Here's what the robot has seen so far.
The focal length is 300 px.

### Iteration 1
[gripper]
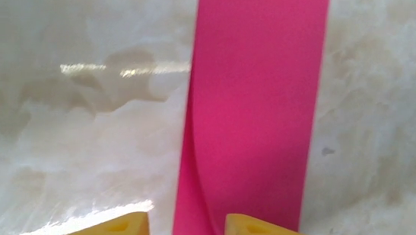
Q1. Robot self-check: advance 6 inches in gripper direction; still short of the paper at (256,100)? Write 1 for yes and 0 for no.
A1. 0


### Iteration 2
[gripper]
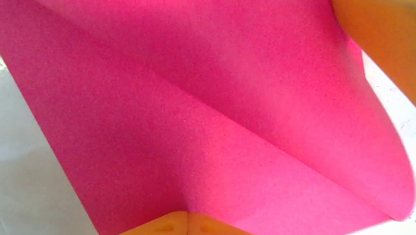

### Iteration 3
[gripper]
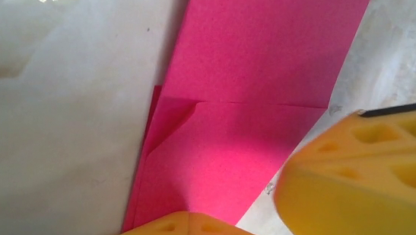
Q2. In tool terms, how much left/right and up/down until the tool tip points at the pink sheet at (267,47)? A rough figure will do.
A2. right 1 inch; up 2 inches


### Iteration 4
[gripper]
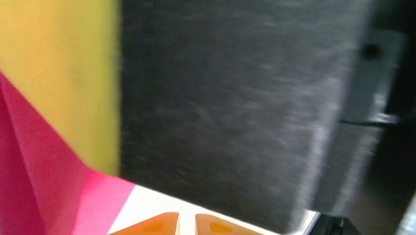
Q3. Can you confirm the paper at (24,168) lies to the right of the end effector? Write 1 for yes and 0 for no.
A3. 0

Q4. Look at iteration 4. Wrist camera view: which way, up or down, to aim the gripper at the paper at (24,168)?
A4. up

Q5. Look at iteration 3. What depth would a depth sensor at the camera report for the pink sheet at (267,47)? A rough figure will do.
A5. approx. 4 inches

